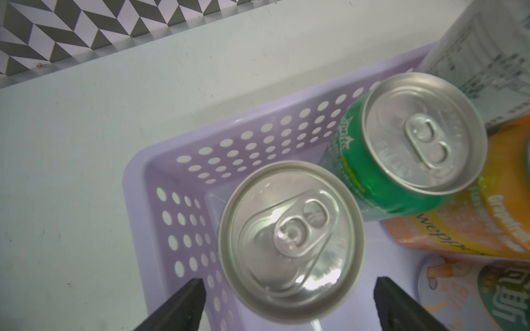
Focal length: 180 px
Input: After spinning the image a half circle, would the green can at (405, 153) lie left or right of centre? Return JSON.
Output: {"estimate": "left"}
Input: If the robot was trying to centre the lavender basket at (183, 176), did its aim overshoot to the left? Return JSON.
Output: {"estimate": "no"}
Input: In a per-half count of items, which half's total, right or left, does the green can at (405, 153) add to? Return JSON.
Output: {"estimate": "right"}
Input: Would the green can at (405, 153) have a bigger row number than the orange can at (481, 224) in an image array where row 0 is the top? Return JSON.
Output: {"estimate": "no"}
